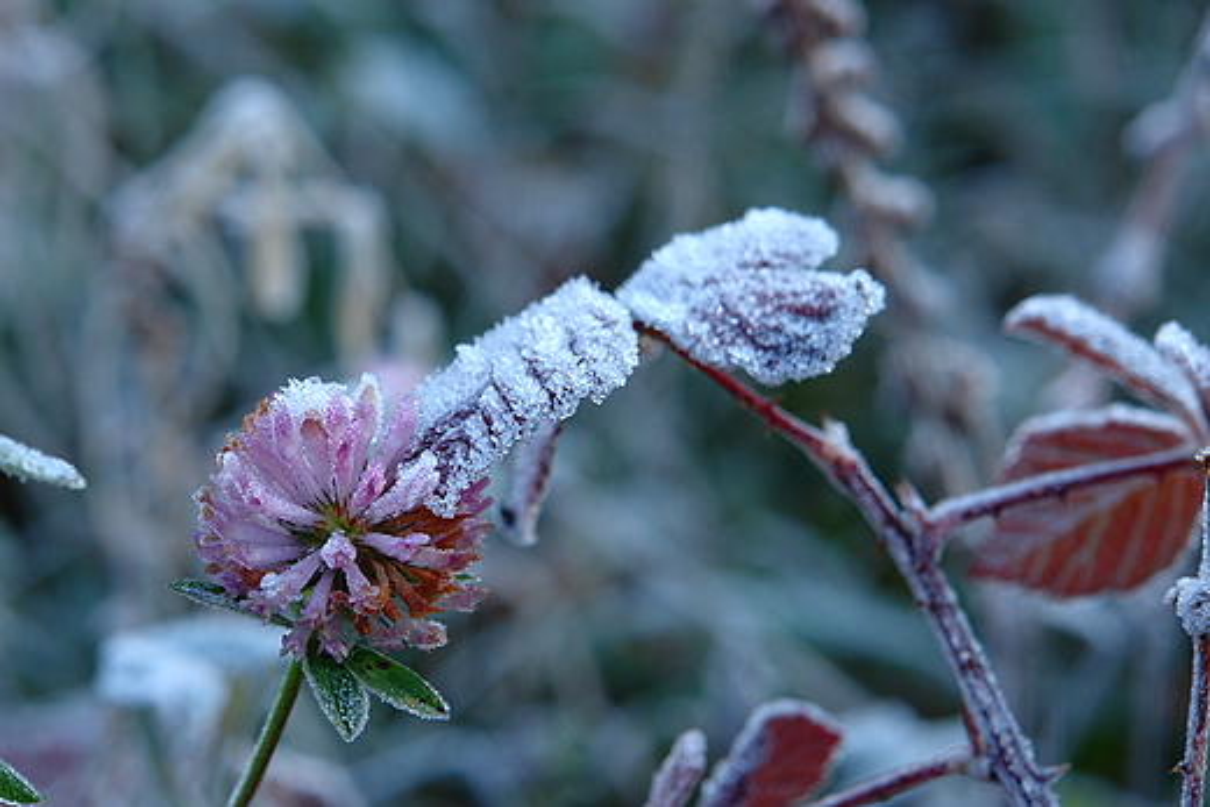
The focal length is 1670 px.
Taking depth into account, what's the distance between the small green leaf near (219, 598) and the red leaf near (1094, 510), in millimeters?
I get 87 mm.
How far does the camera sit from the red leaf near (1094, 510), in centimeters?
Estimated at 16.6 cm.
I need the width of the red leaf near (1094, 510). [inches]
About 0.8 in, judging by the image.
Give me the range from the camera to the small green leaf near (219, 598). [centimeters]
Its depth is about 12.9 cm.
